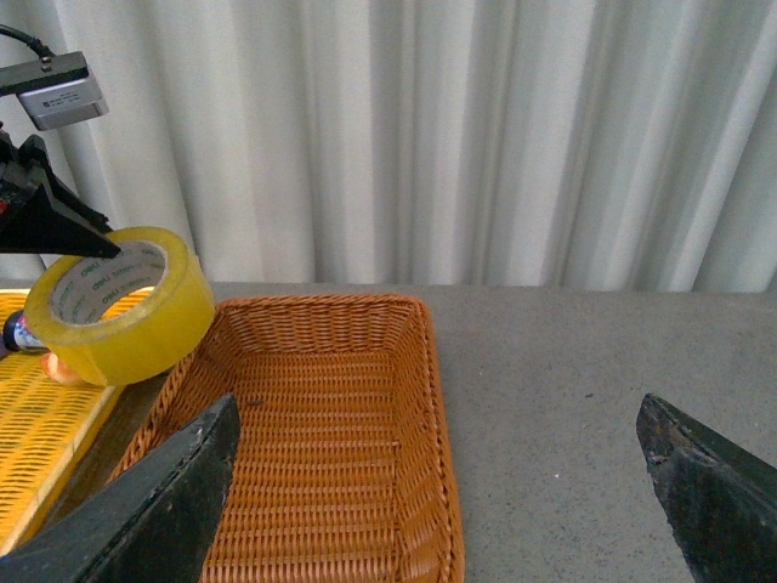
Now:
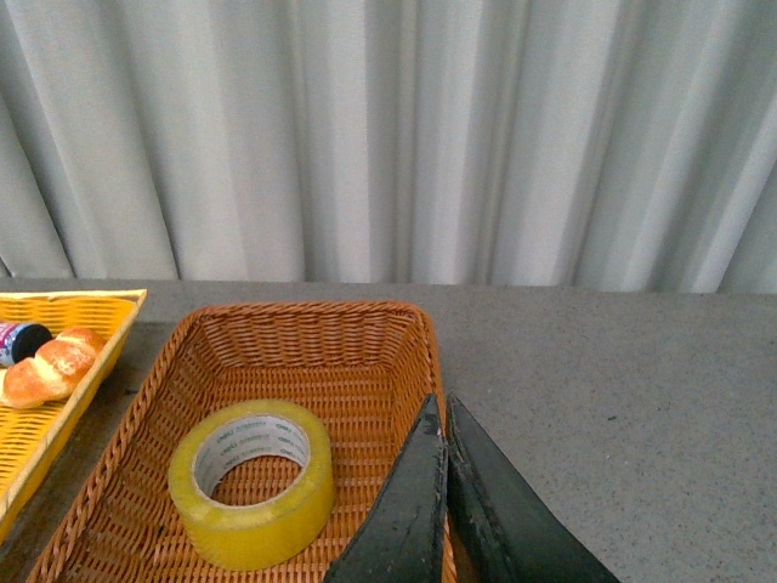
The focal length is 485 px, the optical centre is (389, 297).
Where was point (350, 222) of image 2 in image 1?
[356, 228]
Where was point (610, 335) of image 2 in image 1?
[591, 327]
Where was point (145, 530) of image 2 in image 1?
hidden
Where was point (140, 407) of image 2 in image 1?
[177, 378]
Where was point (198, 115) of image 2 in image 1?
[223, 132]
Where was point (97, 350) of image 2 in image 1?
hidden
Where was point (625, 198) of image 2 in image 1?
[605, 205]
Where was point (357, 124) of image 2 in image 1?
[363, 139]
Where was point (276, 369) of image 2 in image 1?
[291, 354]
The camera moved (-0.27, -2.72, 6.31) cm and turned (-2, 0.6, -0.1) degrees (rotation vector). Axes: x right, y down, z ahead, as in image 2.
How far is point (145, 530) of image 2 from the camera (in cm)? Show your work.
In image 1: hidden, so can't triangulate
Estimated depth ≈ 33.5 cm
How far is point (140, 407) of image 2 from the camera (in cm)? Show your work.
In image 1: (177, 378)
Lens distortion: small
With the camera's turn undone = (177, 378) rotated by (2, -0.6, 0.1) degrees = (172, 361)
Shift in y = 361 - 407 = -46 px
Pixels from centre = 361 - 297 = 64 px
Depth = (focal length × move down - pixels from centre × move ahead) / shift = (485 × (-2.72) - 64 × 6.31) / (-46) = (-1319.2 - 403.84) / (-46) = -1723.04 / (-46) = 37.5 cm
